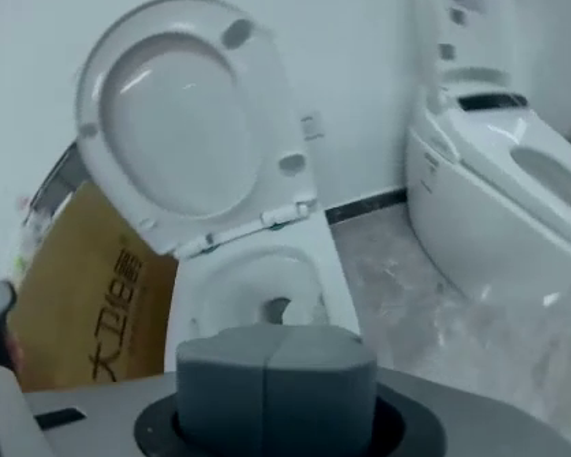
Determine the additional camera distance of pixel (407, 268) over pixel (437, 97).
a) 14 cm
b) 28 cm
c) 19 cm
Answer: b
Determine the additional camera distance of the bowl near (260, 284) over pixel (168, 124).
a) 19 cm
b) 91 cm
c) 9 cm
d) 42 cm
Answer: a
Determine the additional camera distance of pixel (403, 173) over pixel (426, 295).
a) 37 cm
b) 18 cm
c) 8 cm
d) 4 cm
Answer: b
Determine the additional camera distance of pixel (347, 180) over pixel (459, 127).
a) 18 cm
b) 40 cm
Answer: b
